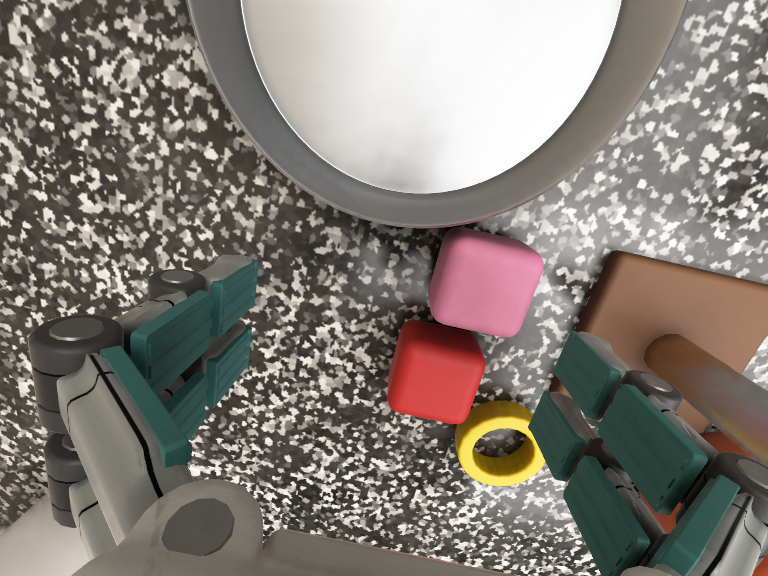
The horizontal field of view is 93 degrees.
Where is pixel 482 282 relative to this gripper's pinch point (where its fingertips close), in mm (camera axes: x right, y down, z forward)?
(40, -27, 30)

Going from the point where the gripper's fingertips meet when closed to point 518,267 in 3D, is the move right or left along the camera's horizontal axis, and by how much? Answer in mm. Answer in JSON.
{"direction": "right", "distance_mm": 56}

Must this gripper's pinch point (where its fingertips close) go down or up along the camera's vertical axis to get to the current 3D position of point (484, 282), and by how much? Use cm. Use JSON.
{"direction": "up", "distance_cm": 2.7}

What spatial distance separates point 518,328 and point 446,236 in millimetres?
60

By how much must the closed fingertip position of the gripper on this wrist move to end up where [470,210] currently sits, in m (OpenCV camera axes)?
(0.035, -0.062, 0.032)

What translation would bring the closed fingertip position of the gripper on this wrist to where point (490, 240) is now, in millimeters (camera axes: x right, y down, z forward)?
(44, -47, 31)

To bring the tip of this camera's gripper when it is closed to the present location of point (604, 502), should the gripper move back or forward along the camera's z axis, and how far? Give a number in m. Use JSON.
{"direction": "back", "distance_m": 0.042}

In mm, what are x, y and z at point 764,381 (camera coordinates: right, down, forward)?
(239, 59, 230)

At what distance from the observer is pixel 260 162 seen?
19.9 centimetres

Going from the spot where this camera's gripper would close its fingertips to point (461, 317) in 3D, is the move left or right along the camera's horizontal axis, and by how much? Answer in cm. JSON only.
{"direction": "right", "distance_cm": 3.1}

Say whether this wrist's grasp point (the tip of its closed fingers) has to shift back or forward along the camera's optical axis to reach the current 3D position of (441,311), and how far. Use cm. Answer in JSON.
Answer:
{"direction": "forward", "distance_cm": 3.7}

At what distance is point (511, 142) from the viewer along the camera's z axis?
18.5cm

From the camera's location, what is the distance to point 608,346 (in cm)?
13.1

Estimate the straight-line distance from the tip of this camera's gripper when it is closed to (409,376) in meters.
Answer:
0.056

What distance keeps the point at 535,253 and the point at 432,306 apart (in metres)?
0.056

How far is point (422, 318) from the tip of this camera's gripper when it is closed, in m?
0.082

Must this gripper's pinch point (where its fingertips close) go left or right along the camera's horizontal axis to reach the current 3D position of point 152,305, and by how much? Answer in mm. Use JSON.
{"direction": "left", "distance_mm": 66}

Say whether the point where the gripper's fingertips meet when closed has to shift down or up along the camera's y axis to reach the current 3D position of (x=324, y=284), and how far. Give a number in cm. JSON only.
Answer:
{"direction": "up", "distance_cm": 2.6}

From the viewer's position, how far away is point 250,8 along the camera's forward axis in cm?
17.1

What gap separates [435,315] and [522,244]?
0.188 feet
